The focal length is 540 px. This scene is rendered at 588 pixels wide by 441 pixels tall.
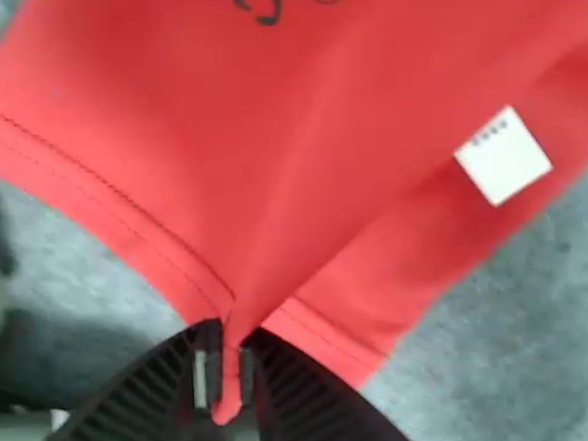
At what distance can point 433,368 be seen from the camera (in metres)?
0.220

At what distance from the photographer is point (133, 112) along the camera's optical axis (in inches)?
5.74

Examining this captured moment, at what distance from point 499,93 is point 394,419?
0.146 m

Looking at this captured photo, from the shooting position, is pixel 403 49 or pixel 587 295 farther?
pixel 587 295

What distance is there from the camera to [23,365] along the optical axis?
0.191 meters

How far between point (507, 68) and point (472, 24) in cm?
1.5

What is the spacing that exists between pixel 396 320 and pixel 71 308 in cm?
11.2

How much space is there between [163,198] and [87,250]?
0.036 m

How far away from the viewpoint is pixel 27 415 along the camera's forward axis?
7.06 inches

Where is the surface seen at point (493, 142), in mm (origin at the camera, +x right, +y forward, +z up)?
(58, 163, 22)

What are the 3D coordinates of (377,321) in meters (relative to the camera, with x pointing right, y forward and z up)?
(0.028, 0.184, -0.034)

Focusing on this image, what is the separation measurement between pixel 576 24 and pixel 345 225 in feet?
0.258

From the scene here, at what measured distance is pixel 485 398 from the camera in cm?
23.6

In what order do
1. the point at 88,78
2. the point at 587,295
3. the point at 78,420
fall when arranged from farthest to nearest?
1. the point at 587,295
2. the point at 88,78
3. the point at 78,420

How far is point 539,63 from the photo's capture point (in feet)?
0.488

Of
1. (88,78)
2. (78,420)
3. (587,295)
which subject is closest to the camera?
(78,420)

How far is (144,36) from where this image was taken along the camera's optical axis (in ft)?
0.463

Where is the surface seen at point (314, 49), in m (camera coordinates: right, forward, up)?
(0.005, 0.147, 0.046)

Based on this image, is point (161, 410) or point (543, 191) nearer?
point (161, 410)

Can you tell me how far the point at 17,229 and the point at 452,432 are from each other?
19.8 cm

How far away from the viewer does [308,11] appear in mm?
148

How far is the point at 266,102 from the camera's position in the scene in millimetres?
148

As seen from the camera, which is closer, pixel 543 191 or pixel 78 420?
pixel 78 420
